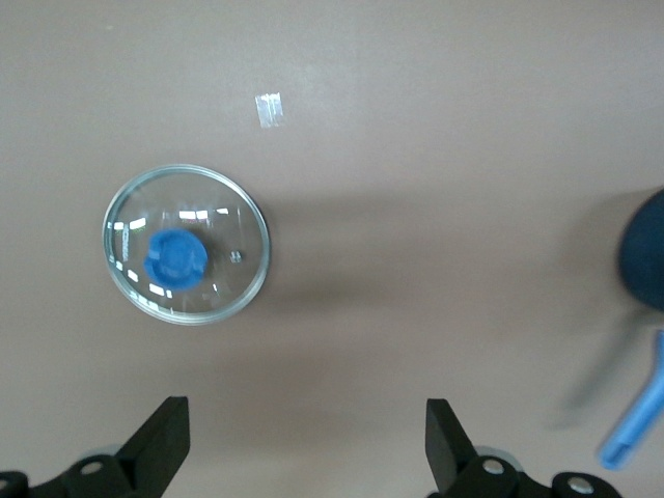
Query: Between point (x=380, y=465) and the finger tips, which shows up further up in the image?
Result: The finger tips.
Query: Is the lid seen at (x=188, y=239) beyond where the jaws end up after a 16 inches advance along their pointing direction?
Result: No.
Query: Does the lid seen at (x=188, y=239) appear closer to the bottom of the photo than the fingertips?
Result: No.
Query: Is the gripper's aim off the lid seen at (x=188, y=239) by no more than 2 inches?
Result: No.
